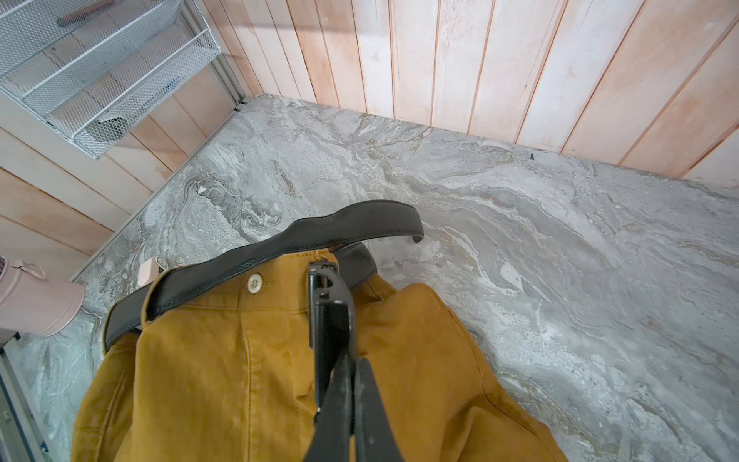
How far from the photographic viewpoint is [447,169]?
0.433 m

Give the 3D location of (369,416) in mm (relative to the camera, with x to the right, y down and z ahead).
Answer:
(4, 45, 66)

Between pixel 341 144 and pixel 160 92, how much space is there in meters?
0.380

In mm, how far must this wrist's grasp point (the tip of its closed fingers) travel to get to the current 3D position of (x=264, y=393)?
145

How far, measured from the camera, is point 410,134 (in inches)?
19.40

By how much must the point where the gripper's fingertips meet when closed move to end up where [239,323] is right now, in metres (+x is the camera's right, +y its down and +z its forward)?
(-0.095, 0.023, 0.118)

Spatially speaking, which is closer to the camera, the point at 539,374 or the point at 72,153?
the point at 539,374

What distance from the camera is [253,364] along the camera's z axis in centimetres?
20.6

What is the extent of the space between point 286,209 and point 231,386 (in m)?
0.314

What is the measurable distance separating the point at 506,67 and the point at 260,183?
1.497ft

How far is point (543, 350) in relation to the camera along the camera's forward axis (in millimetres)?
282

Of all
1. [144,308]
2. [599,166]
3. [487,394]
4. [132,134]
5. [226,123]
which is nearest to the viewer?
[144,308]

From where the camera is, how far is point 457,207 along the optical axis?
1.290ft

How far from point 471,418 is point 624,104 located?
1.293ft

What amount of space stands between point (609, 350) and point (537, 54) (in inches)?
13.29

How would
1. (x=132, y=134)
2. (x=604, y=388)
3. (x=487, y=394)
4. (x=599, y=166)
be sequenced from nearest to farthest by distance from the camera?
(x=487, y=394) → (x=604, y=388) → (x=599, y=166) → (x=132, y=134)

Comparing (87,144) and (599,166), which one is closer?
(599,166)

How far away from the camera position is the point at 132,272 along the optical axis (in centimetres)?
48.9

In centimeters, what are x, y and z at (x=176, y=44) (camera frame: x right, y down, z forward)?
(-38.6, -37.1, 55.8)

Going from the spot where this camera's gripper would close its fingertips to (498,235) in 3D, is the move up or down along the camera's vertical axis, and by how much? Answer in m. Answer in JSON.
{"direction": "up", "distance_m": 0.041}

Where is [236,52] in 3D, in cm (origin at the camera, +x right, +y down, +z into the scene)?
(-29.1, -40.4, 63.9)

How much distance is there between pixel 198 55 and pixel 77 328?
559 mm

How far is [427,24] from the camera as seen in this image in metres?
0.377

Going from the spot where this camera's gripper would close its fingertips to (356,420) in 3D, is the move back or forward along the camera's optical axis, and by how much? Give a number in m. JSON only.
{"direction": "back", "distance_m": 0.028}

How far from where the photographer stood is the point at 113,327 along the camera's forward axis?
227mm

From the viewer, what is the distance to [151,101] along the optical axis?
1.668 ft
